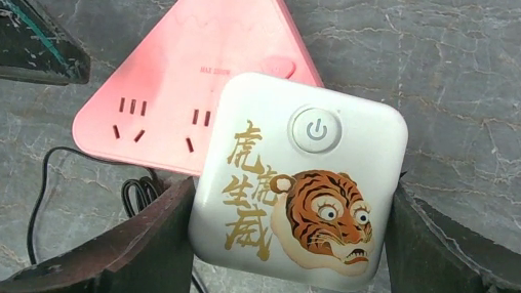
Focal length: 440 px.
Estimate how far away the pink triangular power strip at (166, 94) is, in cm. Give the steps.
Real span: about 12.6 cm
Edges: (87, 153), (286, 8)
Apparent span = sqrt((286 - 87)^2 + (153 - 8)^2) = 246 px
Depth = focal length * real span / apparent span = 440 * 12.6 / 246 = 22.5 cm
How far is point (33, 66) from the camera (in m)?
0.18
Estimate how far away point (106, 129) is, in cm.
22.8
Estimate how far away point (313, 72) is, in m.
0.21
